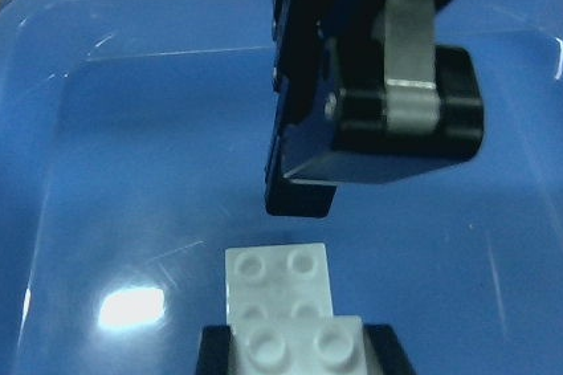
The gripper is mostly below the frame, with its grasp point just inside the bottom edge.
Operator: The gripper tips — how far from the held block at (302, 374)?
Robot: 0.8 in
